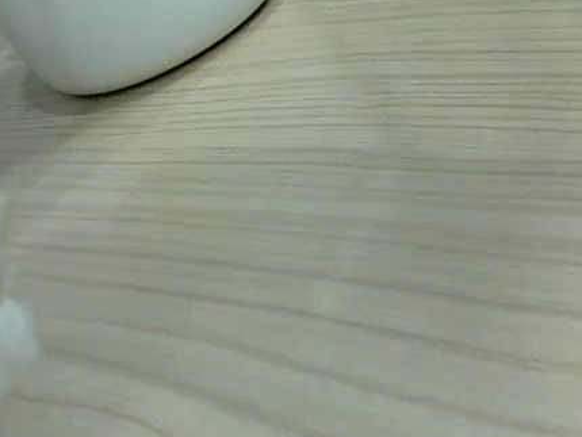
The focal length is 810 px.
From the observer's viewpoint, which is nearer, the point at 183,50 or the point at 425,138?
the point at 425,138

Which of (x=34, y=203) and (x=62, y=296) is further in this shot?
(x=34, y=203)

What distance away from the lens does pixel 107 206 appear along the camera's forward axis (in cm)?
15.6

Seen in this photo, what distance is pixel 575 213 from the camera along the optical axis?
4.11 inches

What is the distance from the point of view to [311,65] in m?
0.165

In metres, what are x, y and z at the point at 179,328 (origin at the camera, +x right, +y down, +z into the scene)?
(-0.017, 0.016, 0.120)

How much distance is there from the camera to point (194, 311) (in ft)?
0.399

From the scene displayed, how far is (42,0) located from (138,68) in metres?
0.030

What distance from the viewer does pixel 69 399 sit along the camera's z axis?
118 mm

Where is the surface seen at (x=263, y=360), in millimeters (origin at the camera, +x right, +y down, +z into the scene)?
(-4, 19, 108)

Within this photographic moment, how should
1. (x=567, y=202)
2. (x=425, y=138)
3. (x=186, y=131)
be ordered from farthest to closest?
(x=186, y=131), (x=425, y=138), (x=567, y=202)

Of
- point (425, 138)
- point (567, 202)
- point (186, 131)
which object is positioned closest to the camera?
point (567, 202)

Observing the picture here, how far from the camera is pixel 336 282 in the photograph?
11.4 centimetres

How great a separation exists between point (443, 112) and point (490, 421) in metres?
0.063

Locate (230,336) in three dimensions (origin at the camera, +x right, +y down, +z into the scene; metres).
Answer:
(-0.009, 0.017, 0.114)

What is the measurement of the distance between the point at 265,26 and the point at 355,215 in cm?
8.3

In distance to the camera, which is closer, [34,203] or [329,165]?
[329,165]

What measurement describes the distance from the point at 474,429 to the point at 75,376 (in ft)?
0.215

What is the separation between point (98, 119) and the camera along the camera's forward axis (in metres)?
0.190

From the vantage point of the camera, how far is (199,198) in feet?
0.474

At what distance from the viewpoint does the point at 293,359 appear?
0.106 m

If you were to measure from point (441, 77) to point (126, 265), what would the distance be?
2.58 inches

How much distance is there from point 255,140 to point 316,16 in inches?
1.85
